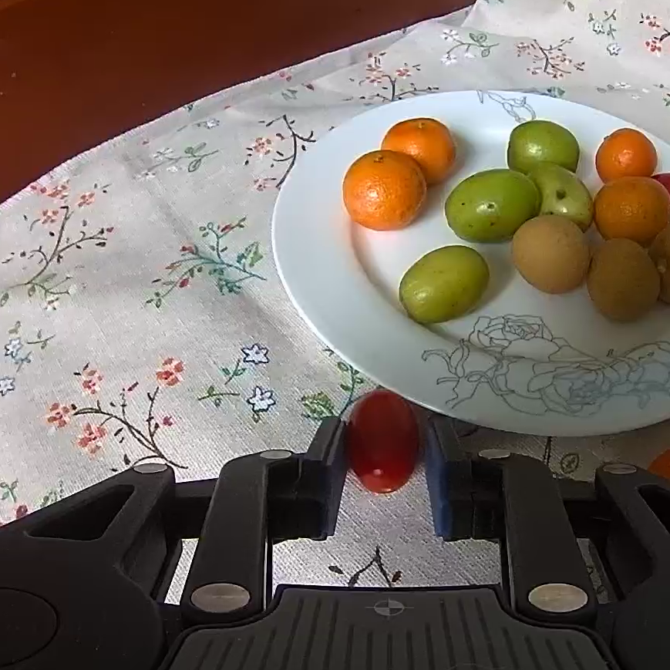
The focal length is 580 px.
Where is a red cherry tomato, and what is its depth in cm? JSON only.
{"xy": [382, 440], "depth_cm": 15.1}
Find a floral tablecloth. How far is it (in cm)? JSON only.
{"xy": [42, 338], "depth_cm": 19.8}
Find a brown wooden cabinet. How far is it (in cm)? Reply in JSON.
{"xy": [119, 14], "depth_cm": 23.6}
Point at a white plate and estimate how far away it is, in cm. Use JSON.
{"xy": [328, 290], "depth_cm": 20.0}
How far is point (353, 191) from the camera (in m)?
0.220
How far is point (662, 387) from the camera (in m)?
0.169
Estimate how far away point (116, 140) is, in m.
0.273
